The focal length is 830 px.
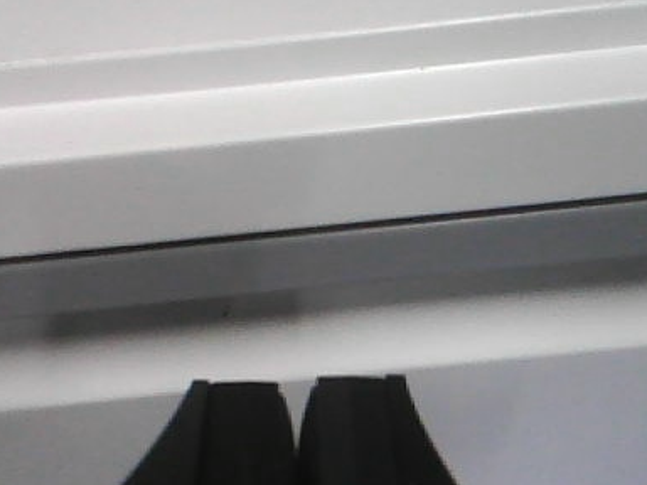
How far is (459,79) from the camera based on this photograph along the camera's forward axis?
18.1 centimetres

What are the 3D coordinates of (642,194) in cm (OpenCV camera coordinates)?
(7.2, -1.1, 19.0)

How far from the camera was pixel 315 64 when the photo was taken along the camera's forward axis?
0.185 metres

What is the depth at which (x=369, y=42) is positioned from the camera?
0.609ft

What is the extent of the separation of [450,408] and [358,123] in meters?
0.086

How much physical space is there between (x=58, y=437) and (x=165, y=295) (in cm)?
5.2

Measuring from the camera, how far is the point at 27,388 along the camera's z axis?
20.1 centimetres

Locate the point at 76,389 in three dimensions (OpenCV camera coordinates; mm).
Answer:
(-60, 36, 202)

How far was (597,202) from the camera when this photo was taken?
0.189 meters

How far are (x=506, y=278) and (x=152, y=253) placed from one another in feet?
0.290

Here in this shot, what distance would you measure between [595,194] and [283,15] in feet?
0.272

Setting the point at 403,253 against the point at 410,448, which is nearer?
the point at 410,448

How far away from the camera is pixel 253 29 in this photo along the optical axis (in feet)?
0.630

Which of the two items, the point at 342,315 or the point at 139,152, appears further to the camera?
the point at 342,315

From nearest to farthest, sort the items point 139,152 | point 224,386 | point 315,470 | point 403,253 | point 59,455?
point 315,470 < point 224,386 < point 139,152 < point 403,253 < point 59,455

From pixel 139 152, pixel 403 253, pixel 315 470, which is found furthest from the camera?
pixel 403 253

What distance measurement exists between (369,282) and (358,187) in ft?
0.122

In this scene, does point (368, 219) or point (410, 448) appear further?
point (368, 219)

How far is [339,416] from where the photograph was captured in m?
0.103

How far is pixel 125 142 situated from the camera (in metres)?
0.169

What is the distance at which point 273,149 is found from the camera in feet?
0.553

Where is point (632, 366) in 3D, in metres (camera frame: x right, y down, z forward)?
(0.077, 0.031, 0.213)
